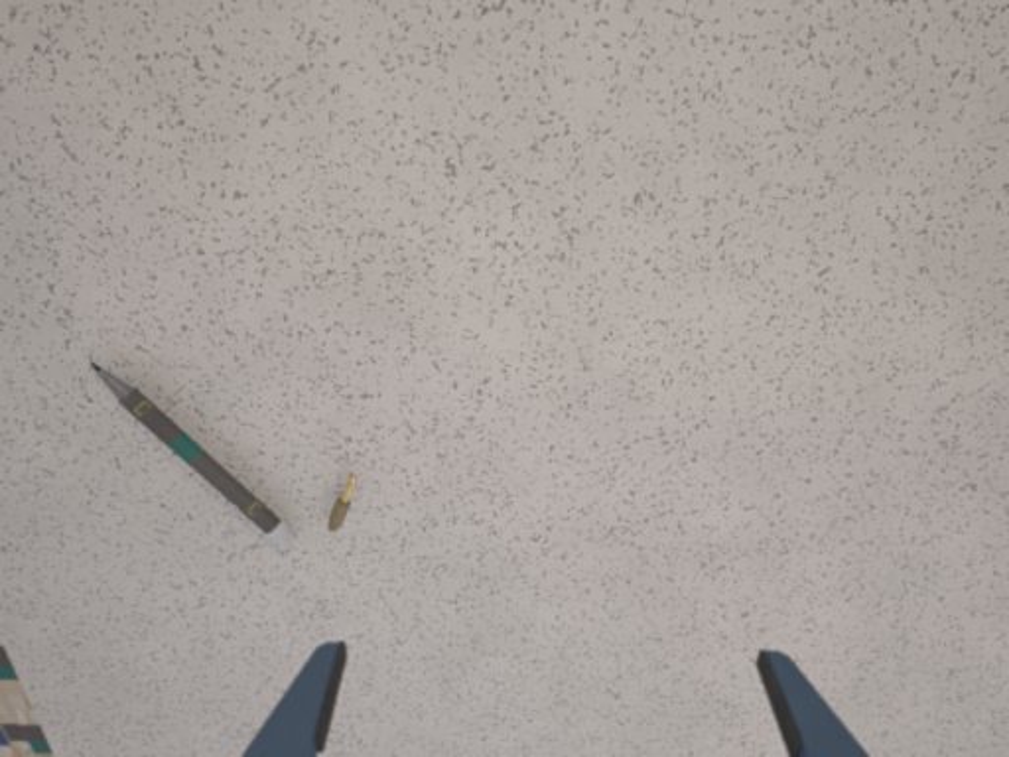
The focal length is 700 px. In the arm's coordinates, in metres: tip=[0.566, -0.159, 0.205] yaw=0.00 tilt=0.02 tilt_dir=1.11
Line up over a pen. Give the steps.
Pen: at (198, 458)
Spot straight below the gripper: (523, 264)
Error right in the picture ≈ -0.164 m
Error up in the picture ≈ -0.104 m
Picture right, in the arm's axes = (cos(yaw), sin(yaw)) = (cos(0.00), sin(0.00)) = (1.000, 0.000)
Picture up, in the arm's axes = (-sin(yaw), cos(yaw)) = (0.000, 1.000)
Move = error right × picture right + error up × picture up = -0.164 × (1.000, 0.000) + (-0.104) × (0.000, 1.000) = (-0.164, -0.104) m
Goal = tip + move = (0.566, -0.159) + (-0.164, -0.104) = (0.402, -0.263) m
Length of the move = √((-0.164)² + (-0.104)²) = 0.194 m
Lined up before the move (within 0.02 m)? 0.194 ≥ 0.02, so no
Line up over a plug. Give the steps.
Plug: at (341, 505)
Spot straight below the gripper: (523, 264)
Error right in the picture ≈ -0.093 m
Error up in the picture ≈ -0.134 m
Picture right, in the arm's axes = (cos(yaw), sin(yaw)) = (cos(0.00), sin(0.00)) = (1.000, 0.000)
Picture up, in the arm's axes = (-sin(yaw), cos(yaw)) = (0.000, 1.000)
Move = error right × picture right + error up × picture up = -0.093 × (1.000, 0.000) + (-0.134) × (0.000, 1.000) = (-0.093, -0.134) m
Goal = tip + move = (0.566, -0.159) + (-0.093, -0.134) = (0.473, -0.293) m
Length of the move = √((-0.093)² + (-0.134)²) = 0.163 m
Lined up before the move (within 0.02 m)? 0.163 ≥ 0.02, so no
